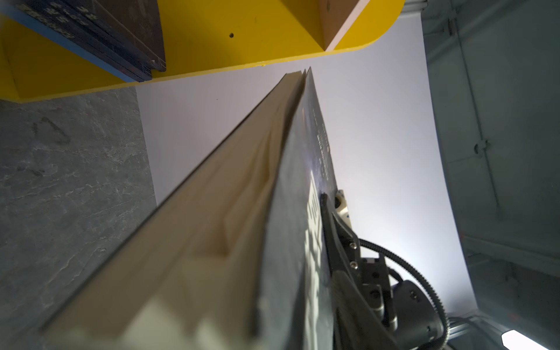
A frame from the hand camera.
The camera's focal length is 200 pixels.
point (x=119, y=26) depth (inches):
6.7
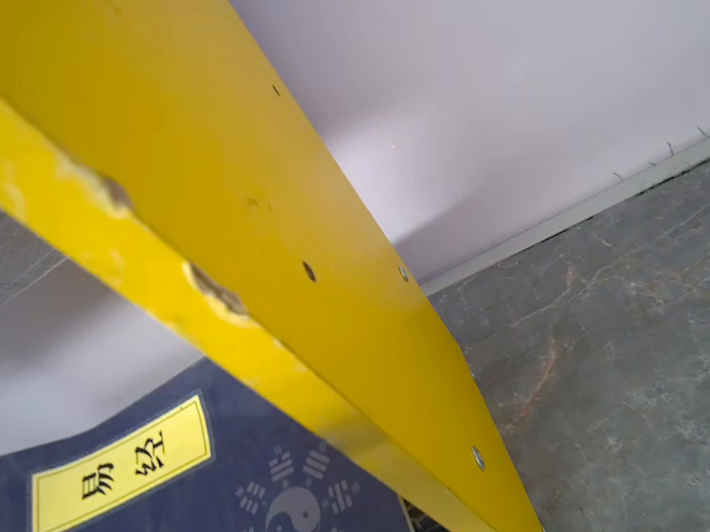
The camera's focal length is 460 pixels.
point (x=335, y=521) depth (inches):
6.9
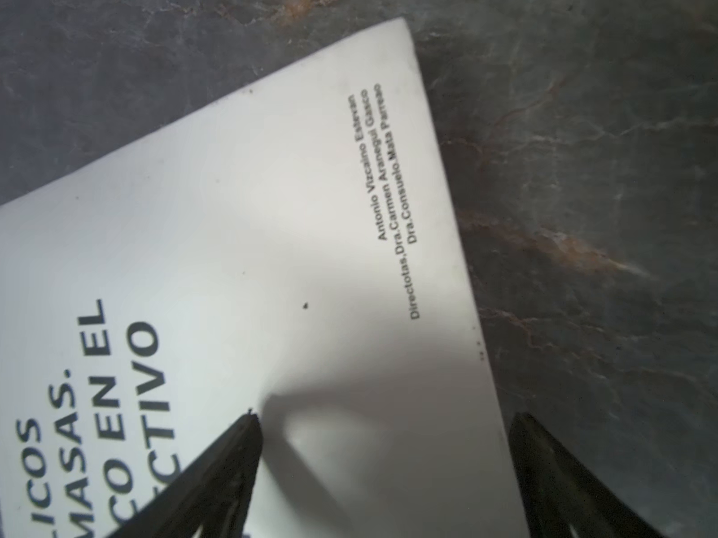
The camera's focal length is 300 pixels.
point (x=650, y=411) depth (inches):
3.9
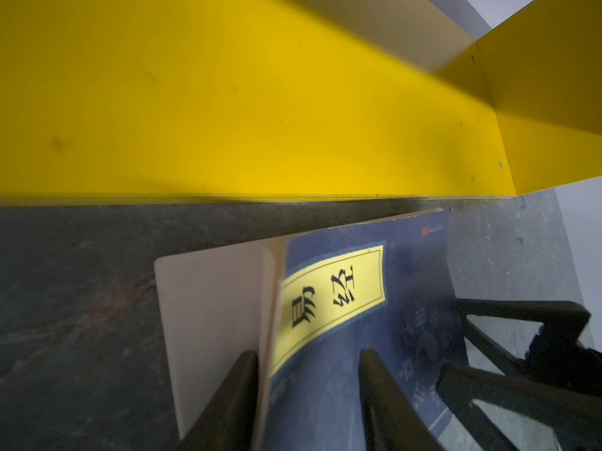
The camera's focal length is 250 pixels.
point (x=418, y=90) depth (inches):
8.3
